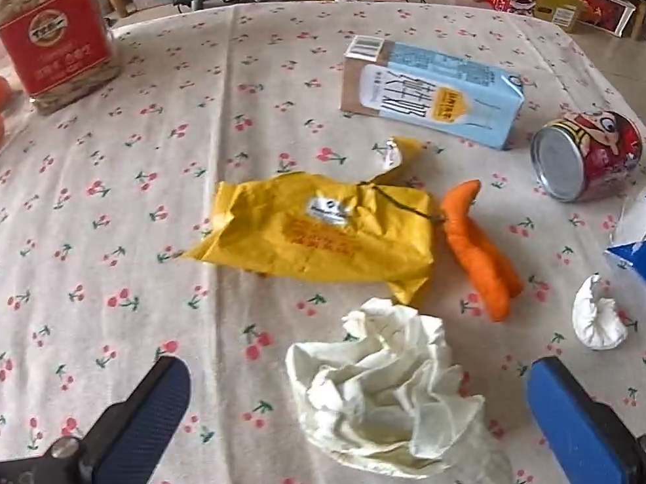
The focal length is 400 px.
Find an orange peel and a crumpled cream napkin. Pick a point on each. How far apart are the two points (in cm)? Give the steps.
Orange peel: pixel (479, 252), depth ≈ 20.1 cm
Crumpled cream napkin: pixel (394, 403), depth ≈ 14.0 cm
Difference in the image plane ≈ 7.3 cm
Depth difference = 20.1 - 14.0 = 6.1 cm
Distance = sqrt(difference in the image plane^2 + depth difference^2) = sqrt(7.3^2 + 6.1^2) = 9.5 cm
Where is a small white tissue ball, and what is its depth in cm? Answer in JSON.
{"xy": [597, 314], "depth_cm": 19.4}
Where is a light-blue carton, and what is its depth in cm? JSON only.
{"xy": [430, 95], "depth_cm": 24.6}
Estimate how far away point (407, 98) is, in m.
0.25
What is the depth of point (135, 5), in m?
0.93
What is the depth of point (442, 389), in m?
0.14
